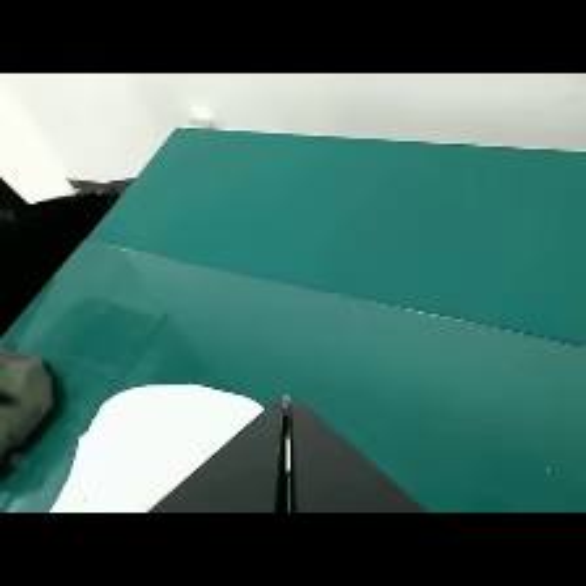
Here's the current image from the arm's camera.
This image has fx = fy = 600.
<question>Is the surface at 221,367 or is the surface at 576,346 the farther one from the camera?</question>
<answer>The surface at 221,367.</answer>
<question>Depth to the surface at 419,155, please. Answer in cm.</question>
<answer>Around 85.2 cm.</answer>
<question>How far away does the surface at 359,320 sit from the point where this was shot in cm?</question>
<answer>Around 71.4 cm.</answer>
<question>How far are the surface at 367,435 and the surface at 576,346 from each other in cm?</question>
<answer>Around 22.6 cm.</answer>
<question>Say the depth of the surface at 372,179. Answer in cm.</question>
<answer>Around 85.6 cm.</answer>
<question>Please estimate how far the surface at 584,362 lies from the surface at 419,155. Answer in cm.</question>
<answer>Around 39.3 cm.</answer>
